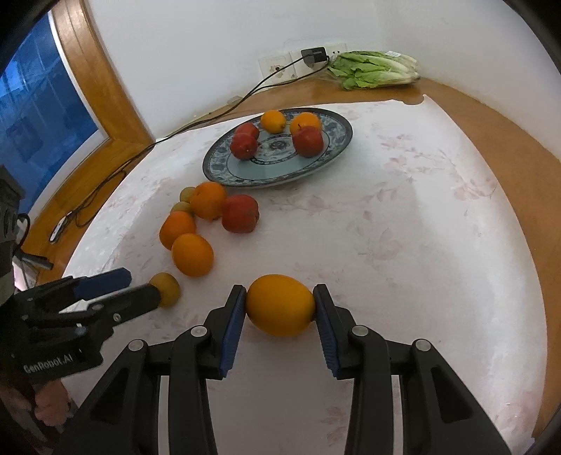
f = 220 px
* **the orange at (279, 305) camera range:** 0.10 metres
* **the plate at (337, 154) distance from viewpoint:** 0.18 metres
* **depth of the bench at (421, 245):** 0.13 metres
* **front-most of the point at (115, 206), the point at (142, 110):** The point at (115, 206)
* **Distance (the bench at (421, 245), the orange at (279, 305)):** 0.10 metres
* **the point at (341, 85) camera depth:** 0.37 metres
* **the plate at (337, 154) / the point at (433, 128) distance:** 0.16 metres
